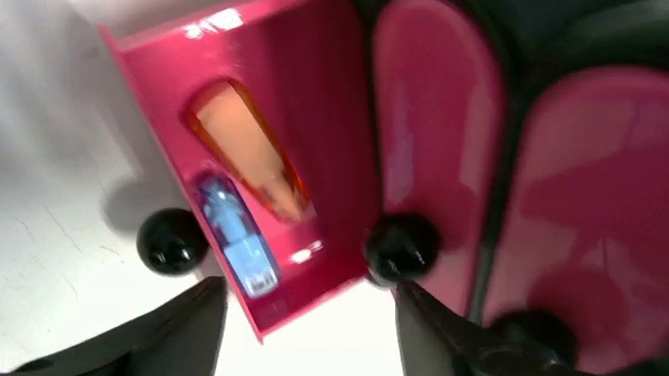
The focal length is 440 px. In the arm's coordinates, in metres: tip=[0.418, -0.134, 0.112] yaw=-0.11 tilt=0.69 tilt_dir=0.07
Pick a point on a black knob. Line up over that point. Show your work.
Black knob: at (173, 245)
Going straight down, the gripper lands at: (199, 177)
Error right in the picture ≈ -0.025 m
Error up in the picture ≈ -0.011 m
Picture right, in the arm's axes = (cos(yaw), sin(yaw)) = (cos(-0.11), sin(-0.11)) = (0.994, -0.110)
Picture up, in the arm's axes = (-sin(yaw), cos(yaw)) = (0.110, 0.994)
Move = error right × picture right + error up × picture up = -0.025 × (0.994, -0.110) + (-0.011) × (0.110, 0.994) = (-0.026, -0.008) m
New position = tip + move = (0.418, -0.134) + (-0.026, -0.008) = (0.392, -0.142) m
Distance to move = √((-0.026)² + (-0.008)²) = 0.027 m
Already lined up (within 0.02 m)? 0.027 ≥ 0.02, so no
